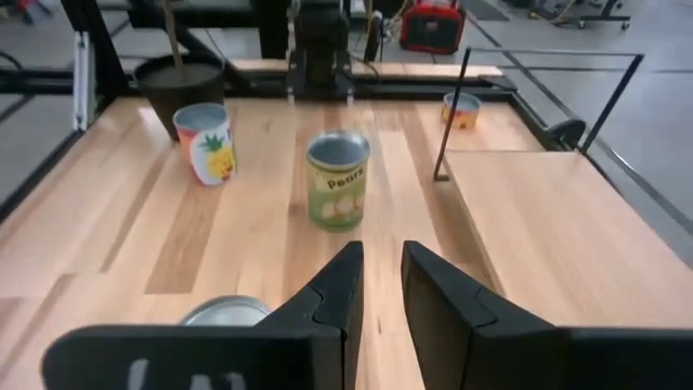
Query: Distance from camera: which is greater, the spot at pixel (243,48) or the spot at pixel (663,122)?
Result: The spot at pixel (663,122), I'd say.
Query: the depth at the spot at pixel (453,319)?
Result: It's roughly 6.6 cm from the lens.
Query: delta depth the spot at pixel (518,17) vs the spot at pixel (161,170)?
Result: 381.1 cm farther.
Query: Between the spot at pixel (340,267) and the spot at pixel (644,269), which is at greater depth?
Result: The spot at pixel (644,269) is farther.
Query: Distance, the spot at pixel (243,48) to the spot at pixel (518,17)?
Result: About 447.3 cm, straight-line.
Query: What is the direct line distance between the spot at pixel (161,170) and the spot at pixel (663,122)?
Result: Just about 332.5 cm.
